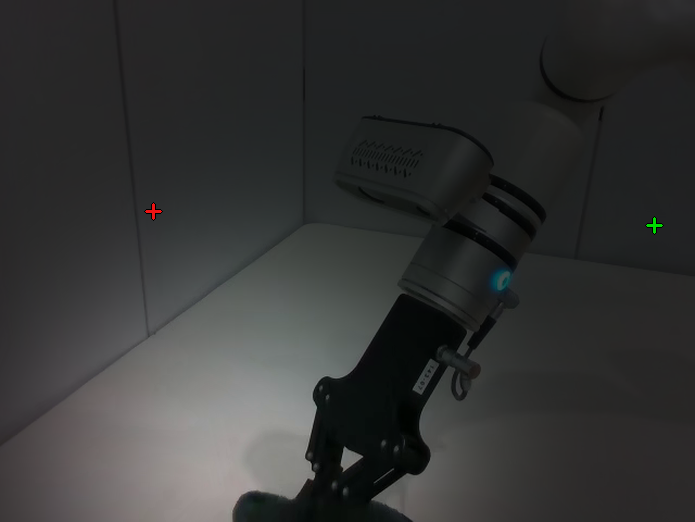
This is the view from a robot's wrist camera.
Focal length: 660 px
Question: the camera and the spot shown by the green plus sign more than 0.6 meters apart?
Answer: Yes.

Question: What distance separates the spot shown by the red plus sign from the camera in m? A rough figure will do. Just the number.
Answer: 0.64

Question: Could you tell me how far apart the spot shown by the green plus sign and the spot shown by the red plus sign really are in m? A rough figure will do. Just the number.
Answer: 0.62

